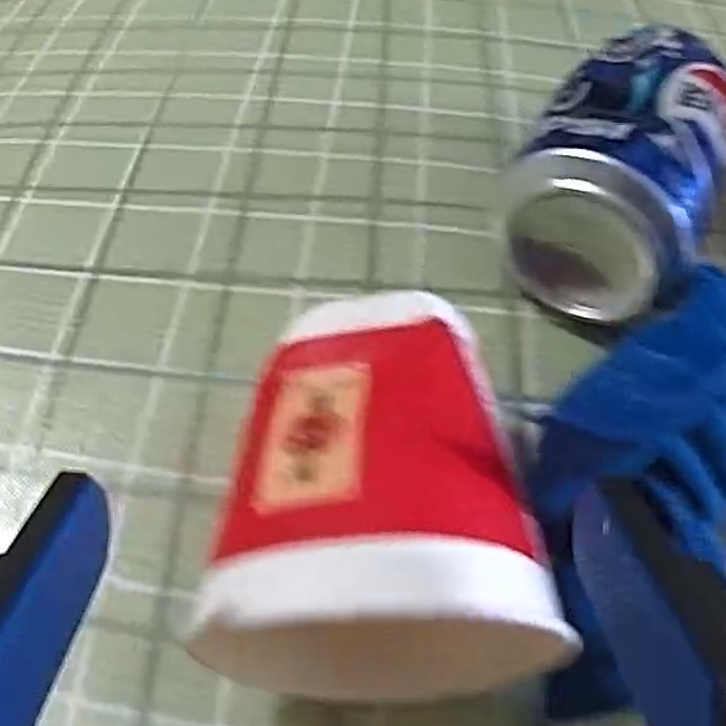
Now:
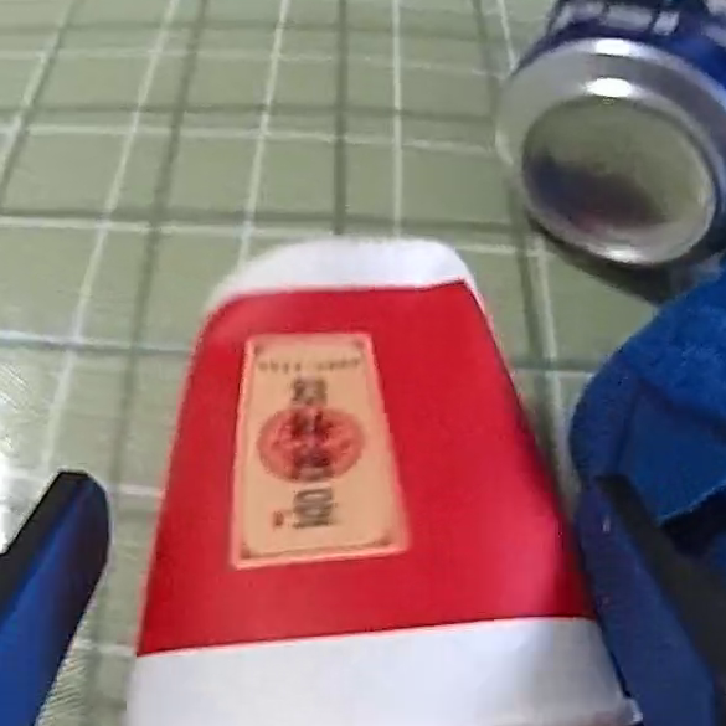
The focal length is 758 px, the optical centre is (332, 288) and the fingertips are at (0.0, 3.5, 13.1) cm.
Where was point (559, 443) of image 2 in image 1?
[530, 458]
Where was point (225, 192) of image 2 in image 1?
[282, 263]
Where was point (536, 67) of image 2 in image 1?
[521, 166]
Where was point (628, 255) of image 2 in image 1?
[588, 313]
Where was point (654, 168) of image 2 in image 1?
[607, 246]
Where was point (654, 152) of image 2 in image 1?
[606, 233]
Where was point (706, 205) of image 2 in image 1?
[647, 274]
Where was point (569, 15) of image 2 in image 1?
[549, 124]
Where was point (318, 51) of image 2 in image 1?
[359, 151]
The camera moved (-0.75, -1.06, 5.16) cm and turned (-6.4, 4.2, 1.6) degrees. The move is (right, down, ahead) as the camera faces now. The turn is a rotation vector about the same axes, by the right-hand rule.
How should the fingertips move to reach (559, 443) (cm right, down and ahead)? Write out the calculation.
In image 1: (530, 458)
Lens distortion: small
Corrected for the turn = (530, 458) rotated by (6.4, -4.2, -1.6) degrees = (472, 364)
Parallax in x = 472 − 559 = -87 px
Pixels from centre = 472 − 332 = 140 px
Depth = (focal length × move right − pixels from centre × move ahead) / parallax = (758 × (-0.75) − 140 × 5.16) / (-87) = (-568.5 − 722.4) / (-87) = -1290.9 / (-87) = 14.8 cm
Right of the camera ≈ 4.6 cm
Down from the camera ≈ 3.2 cm
From the fingertips = (right, down, depth) − fingertips = (4.6, 3.2, 14.8) − (0.0, 3.5, 13.1) = (4.6, -0.3, 1.7) cm
Between the fingers? no
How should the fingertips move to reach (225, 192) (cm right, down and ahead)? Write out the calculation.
In image 1: (282, 263)
Lens distortion: small
Corrected for the turn = (282, 263) rotated by (6.4, -4.2, -1.6) degrees = (223, 179)
Parallax in y = 179 − 192 = -13 px
Pixels from centre = 179 − 288 = -109 px
Depth = (focal length × move down − pixels from centre × move ahead) / parallax = (758 × (-1.06) − (-109) × 5.16) / (-13) = (-803.48 − (-562.44)) / (-13) = -241.04 / (-13) = 18.5 cm
Right of the camera = (x − centre x) × depth / focal length = (225 − 332) × 18.5 / 758 = -2.6 cm
Down from the camera = (y − centre y) × depth / focal length = (192 − 288) × 18.5 / 758 = -2.3 cm
From the fingertips = (right, down, depth) − fingertips = (-2.6, -2.3, 18.5) − (0.0, 3.5, 13.1) = (-2.6, -5.8, 5.4) cm
Between the fingers? no
